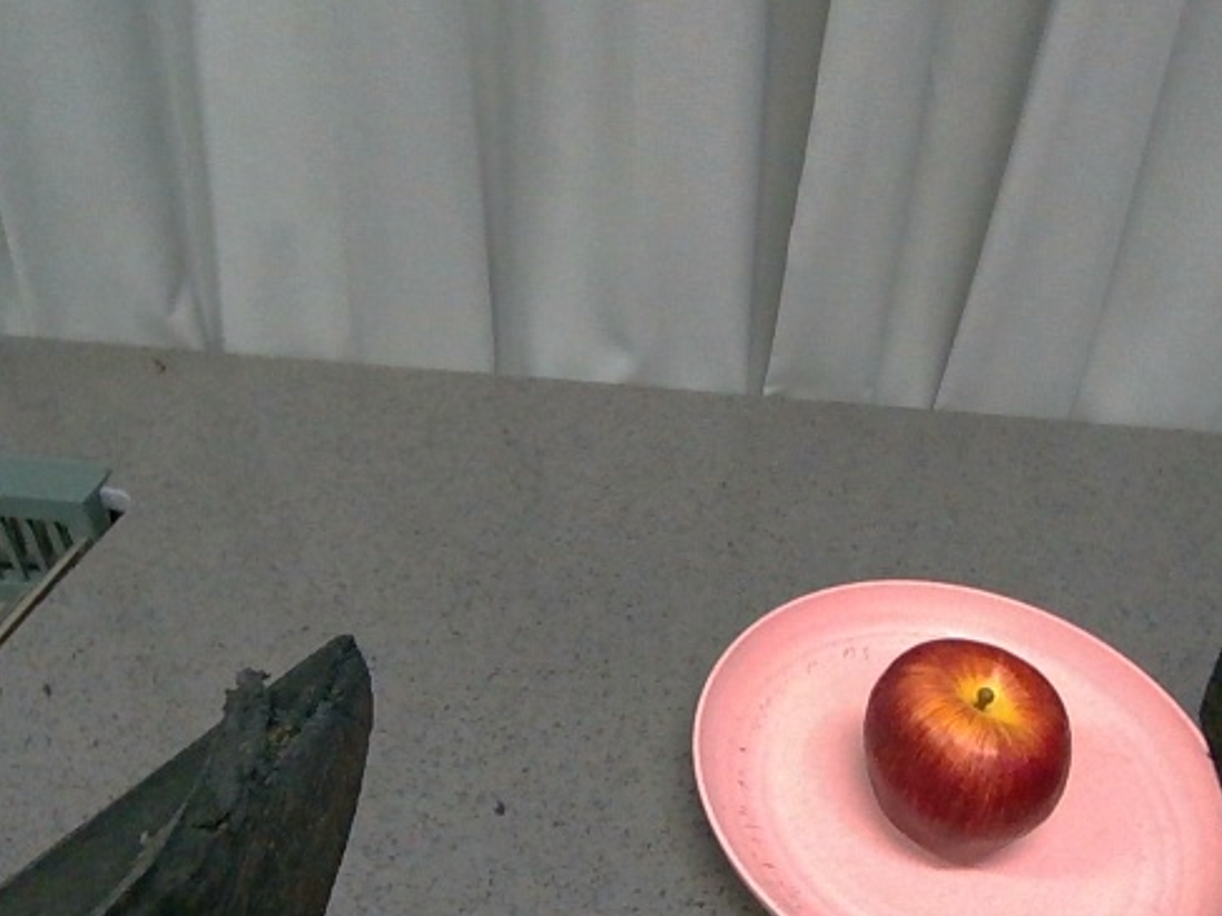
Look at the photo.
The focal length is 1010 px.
Q: Please work out how wide the apple is. I need it in cm. Use a full sentence.
A: The real-world width of the apple is close to 8.0 centimeters.
